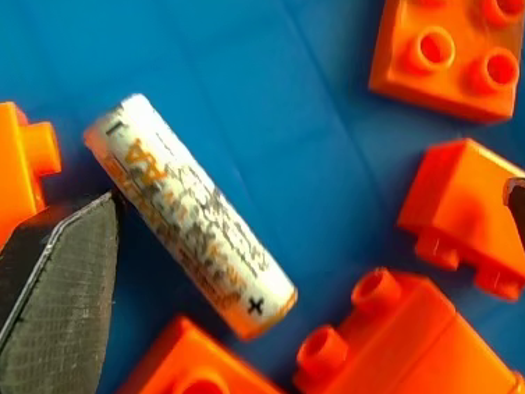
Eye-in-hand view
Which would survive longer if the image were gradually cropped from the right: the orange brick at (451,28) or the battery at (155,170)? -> the battery
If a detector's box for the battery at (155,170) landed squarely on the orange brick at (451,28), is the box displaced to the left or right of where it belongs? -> right
